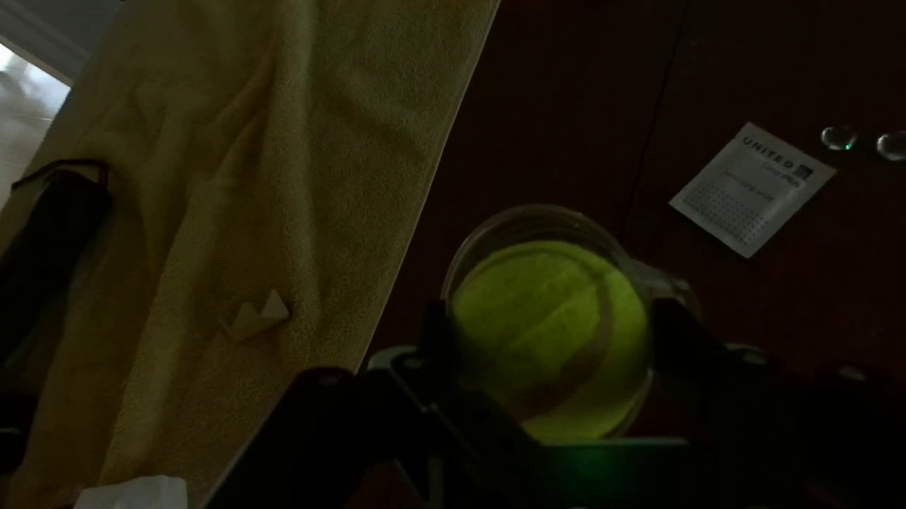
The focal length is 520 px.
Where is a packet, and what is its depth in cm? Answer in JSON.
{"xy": [754, 189], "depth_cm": 34.5}
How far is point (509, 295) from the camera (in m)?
0.146
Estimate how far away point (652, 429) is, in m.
0.323
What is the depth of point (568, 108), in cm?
42.4
